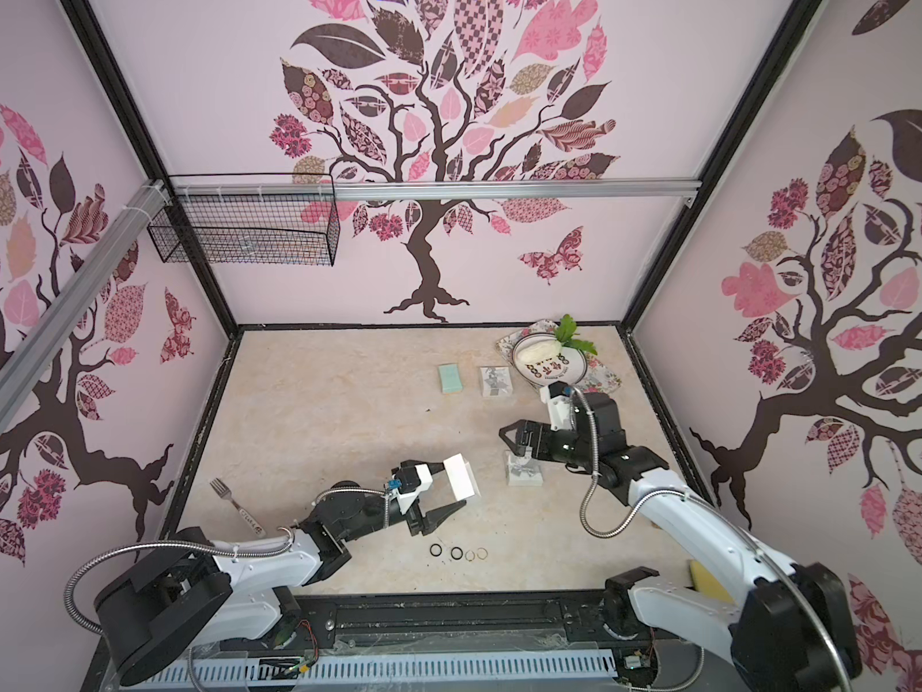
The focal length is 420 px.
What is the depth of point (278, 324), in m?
1.271
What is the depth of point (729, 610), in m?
0.504
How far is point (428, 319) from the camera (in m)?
1.245
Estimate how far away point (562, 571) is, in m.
0.815
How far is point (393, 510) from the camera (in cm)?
66.6
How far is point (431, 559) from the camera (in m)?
0.825
